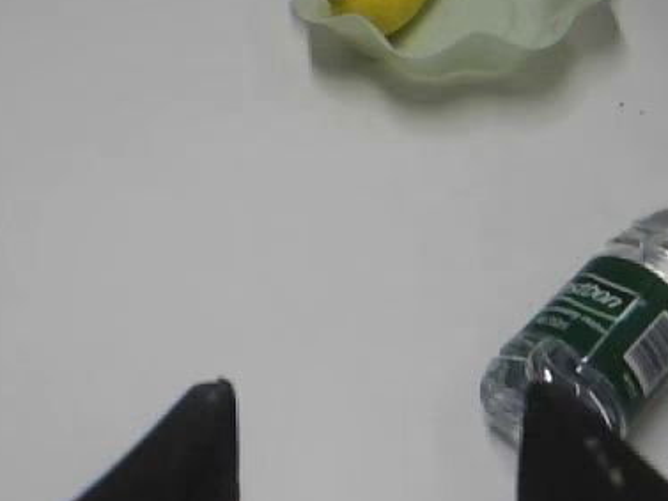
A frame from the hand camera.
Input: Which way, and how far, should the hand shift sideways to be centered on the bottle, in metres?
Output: right: 0.110 metres
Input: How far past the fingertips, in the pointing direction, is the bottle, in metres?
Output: 0.216 metres
